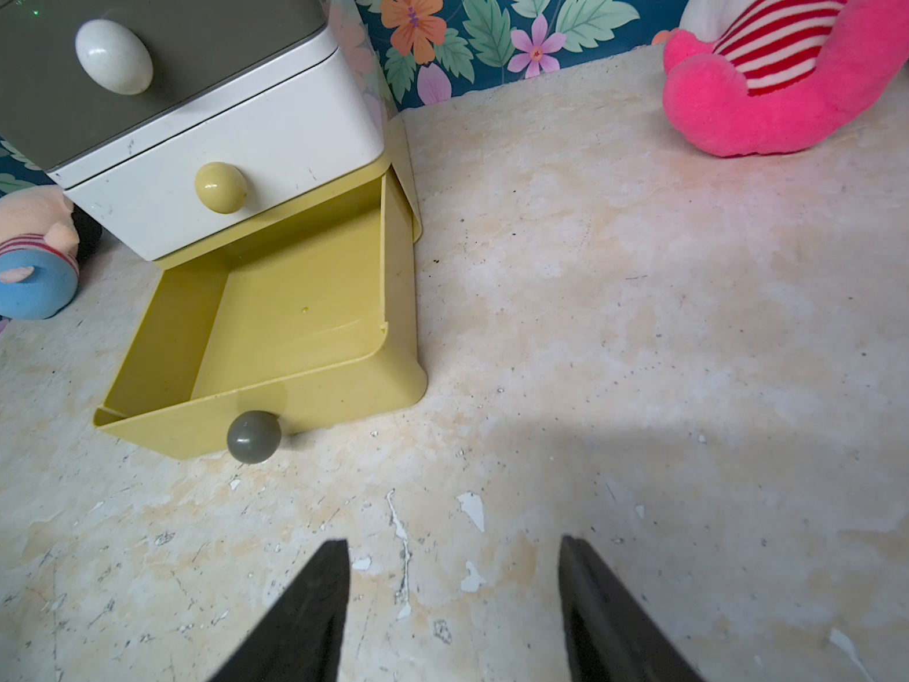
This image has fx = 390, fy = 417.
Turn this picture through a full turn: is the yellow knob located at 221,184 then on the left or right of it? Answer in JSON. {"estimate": "left"}
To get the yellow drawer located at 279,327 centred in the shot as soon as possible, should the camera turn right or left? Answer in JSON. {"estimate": "left"}
